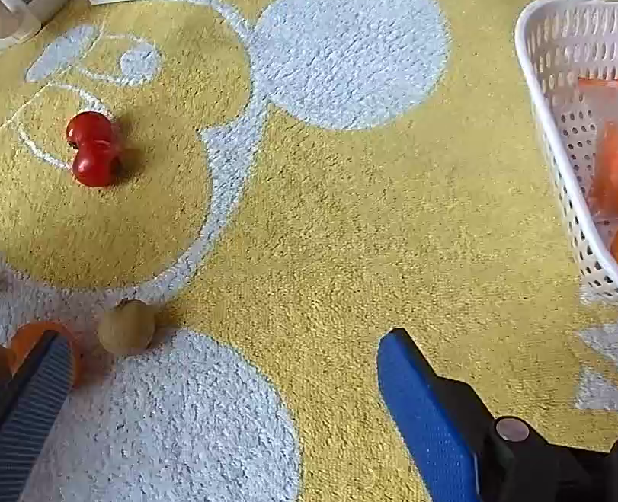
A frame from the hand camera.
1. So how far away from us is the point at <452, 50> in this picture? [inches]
10.6 in
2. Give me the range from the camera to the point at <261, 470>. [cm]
19.1 cm
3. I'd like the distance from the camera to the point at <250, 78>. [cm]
27.8 cm
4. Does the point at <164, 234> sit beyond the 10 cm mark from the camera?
yes
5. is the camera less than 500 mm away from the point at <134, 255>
yes
